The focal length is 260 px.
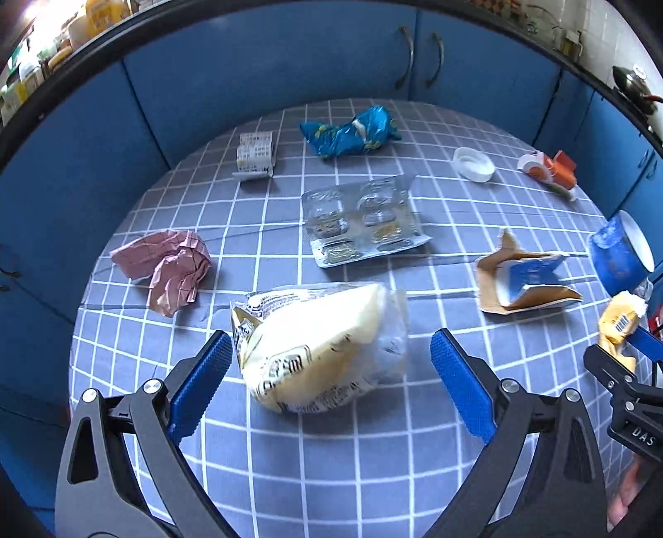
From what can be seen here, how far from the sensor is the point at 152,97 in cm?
17.2

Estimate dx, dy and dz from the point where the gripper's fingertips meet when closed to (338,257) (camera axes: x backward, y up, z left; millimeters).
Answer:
(-19, 40, -4)

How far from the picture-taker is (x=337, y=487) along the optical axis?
8.9cm

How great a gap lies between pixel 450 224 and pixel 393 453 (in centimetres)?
14.7

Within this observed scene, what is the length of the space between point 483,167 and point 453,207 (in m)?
0.07

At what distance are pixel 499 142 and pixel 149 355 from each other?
0.38 metres

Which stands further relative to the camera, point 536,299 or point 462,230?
point 462,230

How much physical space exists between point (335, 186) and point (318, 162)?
70 millimetres

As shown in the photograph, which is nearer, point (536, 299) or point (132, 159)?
point (536, 299)

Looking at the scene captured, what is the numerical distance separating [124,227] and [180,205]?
0.06 meters

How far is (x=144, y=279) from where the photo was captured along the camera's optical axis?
0.15 m

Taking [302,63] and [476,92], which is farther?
[476,92]

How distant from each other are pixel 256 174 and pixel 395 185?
0.329 ft

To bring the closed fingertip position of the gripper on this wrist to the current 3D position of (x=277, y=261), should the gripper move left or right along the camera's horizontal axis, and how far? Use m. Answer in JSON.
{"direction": "left", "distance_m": 0.032}

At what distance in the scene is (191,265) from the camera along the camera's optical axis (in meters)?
0.14

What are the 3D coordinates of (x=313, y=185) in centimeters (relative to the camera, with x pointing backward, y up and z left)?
(-18.4, 6.1, 1.3)

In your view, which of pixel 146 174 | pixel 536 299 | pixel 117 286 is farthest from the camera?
pixel 146 174

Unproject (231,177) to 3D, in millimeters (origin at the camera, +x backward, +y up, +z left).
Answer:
(-195, 75, 83)

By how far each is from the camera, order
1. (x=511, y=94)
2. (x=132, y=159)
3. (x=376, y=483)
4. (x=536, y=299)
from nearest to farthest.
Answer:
(x=376, y=483), (x=536, y=299), (x=132, y=159), (x=511, y=94)

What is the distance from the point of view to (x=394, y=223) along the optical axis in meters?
0.16

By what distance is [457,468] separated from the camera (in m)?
0.09

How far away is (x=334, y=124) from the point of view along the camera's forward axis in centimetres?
23.2

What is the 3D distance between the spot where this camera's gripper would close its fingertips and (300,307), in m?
0.04

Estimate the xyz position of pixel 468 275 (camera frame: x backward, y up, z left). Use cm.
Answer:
(-14.3, -0.6, -8.5)

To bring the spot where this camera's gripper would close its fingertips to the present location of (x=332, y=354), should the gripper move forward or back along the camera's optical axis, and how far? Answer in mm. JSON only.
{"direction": "back", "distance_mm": 49}

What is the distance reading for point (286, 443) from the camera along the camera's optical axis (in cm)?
10.1

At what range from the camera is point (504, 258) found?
0.409ft
